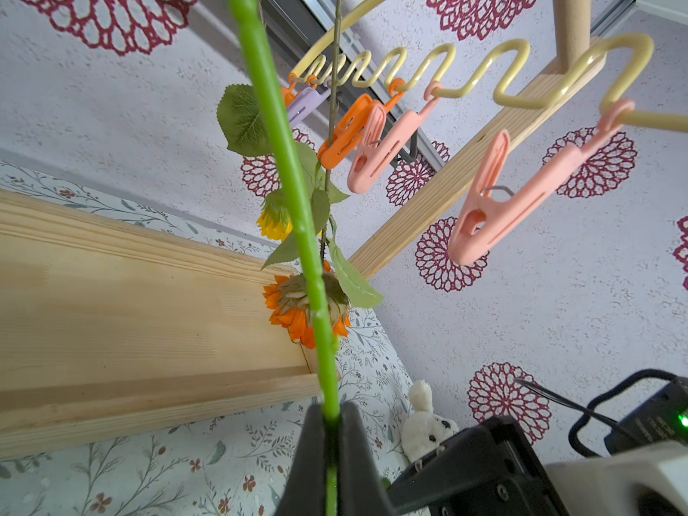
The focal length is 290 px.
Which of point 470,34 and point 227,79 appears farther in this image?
point 470,34

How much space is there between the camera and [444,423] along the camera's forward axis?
21.95 inches

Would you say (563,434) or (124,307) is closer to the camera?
(124,307)

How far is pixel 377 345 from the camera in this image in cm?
76.7

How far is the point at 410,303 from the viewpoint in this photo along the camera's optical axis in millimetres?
892

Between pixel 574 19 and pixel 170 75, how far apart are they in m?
0.51

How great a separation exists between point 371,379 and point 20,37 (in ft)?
2.42

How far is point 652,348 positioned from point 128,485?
841mm

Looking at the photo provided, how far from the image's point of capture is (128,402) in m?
0.26

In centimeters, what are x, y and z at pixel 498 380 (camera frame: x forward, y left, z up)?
(70.7, -37.3, -27.8)

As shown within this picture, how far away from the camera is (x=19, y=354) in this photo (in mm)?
258

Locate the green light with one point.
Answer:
[684, 421]

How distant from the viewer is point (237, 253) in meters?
0.50

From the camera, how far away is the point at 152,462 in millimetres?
284

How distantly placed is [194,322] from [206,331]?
0.068 feet

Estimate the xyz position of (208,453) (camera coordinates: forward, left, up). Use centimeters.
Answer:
(32.6, 15.4, -20.7)

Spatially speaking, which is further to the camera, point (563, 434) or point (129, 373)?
point (563, 434)

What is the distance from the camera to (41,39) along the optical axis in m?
0.34
